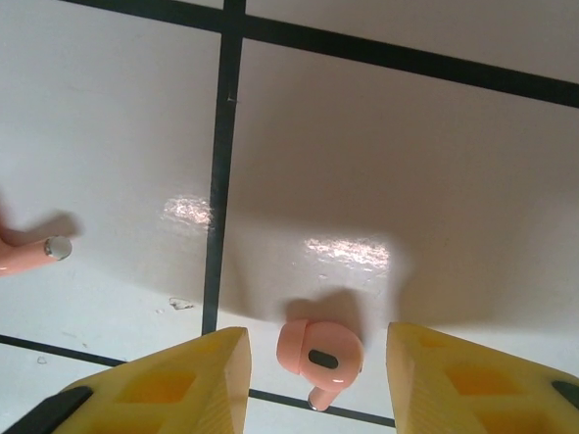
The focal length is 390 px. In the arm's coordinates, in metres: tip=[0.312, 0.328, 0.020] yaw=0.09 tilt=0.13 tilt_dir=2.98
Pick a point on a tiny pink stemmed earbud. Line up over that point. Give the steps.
Tiny pink stemmed earbud: pixel (320, 355)
Spot straight below the gripper: (316, 345)
Gap right in the image ≈ 0.002 m
Gap up in the image ≈ -0.002 m
Image right, in the arm's axes = (cos(yaw), sin(yaw)) = (cos(0.09), sin(0.09)) = (0.996, 0.090)
Image up, in the arm's axes = (-sin(yaw), cos(yaw)) = (-0.090, 0.996)
Move = gap right · image right + gap up · image up = 0.002 · (0.996, 0.090) + (-0.002) · (-0.090, 0.996) = (0.002, -0.002) m
Target = tip + move = (0.312, 0.328) + (0.002, -0.002) = (0.314, 0.326) m
Distance to move = √(0.002² + (-0.002)²) = 0.003 m
Lined up before moving (within 0.02 m)? 0.003 < 0.02, so yes
